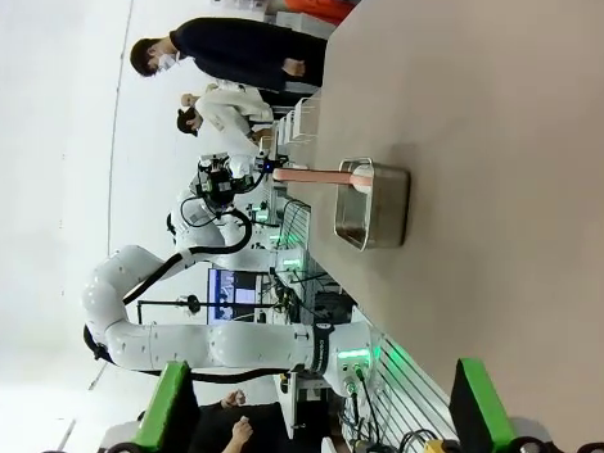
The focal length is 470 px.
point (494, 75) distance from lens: 41.6 cm
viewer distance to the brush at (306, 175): 65.8 cm
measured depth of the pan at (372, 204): 59.1 cm
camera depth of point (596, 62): 27.4 cm
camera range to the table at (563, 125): 31.3 cm
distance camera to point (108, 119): 455.8 cm
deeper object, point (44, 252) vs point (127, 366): point (44, 252)
